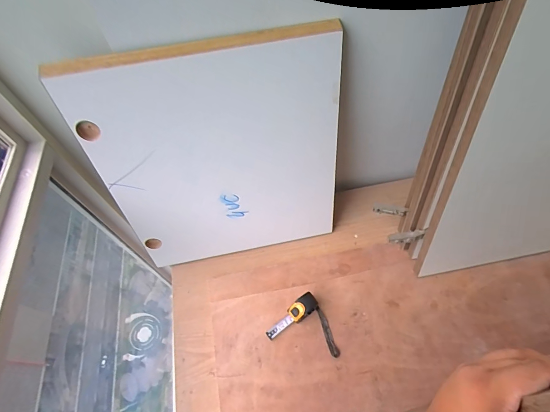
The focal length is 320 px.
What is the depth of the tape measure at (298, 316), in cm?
63.7
